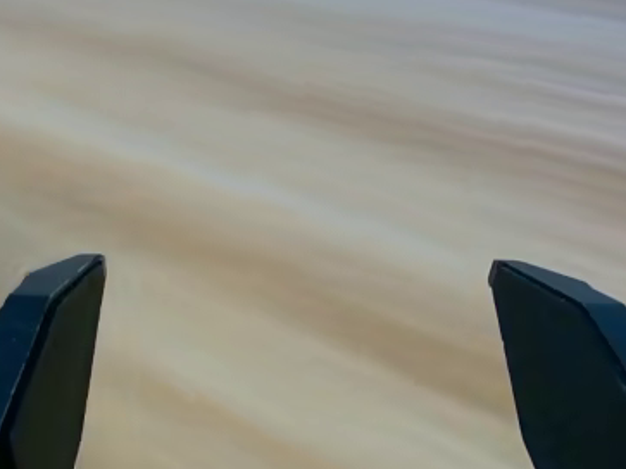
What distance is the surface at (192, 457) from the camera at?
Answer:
10.6 inches
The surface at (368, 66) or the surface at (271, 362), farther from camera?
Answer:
The surface at (368, 66)
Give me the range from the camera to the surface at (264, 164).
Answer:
16.9 inches
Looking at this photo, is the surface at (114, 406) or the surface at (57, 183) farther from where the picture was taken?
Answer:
The surface at (57, 183)
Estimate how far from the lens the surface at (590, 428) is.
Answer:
3.8 inches
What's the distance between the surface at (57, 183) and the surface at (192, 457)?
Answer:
9.3 inches
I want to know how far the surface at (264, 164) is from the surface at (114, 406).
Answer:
7.5 inches
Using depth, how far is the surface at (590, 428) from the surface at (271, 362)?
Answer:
8.6 inches
